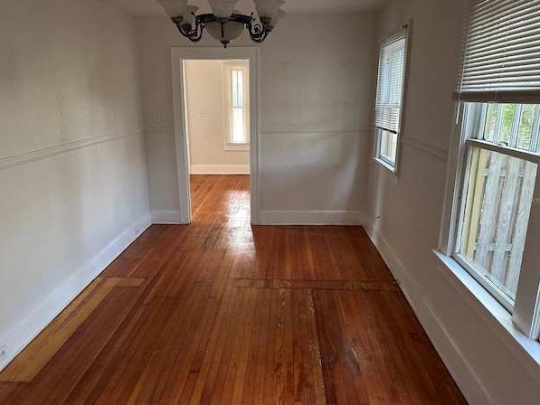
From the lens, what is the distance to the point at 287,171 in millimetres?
4668

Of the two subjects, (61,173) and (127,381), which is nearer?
(127,381)

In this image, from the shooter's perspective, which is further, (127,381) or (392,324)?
(392,324)

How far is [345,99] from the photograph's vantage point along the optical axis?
443 centimetres

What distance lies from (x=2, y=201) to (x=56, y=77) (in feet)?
3.44

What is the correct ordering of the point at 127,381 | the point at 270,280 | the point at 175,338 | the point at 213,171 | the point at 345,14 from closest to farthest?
the point at 127,381 → the point at 175,338 → the point at 270,280 → the point at 345,14 → the point at 213,171

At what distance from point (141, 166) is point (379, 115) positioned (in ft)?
8.97

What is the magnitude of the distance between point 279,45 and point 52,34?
234cm

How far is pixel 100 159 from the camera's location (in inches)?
137

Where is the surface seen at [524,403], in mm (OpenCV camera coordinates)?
(1007, 797, 1551)

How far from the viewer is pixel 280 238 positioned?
4.37m

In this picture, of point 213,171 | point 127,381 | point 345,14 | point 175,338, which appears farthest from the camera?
point 213,171

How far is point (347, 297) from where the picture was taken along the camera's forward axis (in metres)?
3.04

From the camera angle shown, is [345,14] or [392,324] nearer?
[392,324]

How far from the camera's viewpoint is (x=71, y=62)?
9.74ft

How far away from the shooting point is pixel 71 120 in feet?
9.72

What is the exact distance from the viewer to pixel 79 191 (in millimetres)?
3101

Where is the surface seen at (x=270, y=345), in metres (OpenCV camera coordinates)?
(0.01, 0.90, 2.45)

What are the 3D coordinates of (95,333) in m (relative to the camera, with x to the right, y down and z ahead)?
(-1.16, 0.87, 2.57)

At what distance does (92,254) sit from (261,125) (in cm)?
229

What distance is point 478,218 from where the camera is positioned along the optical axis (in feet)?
6.99

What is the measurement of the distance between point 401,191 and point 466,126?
1.19 metres

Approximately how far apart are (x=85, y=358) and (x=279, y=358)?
116 centimetres
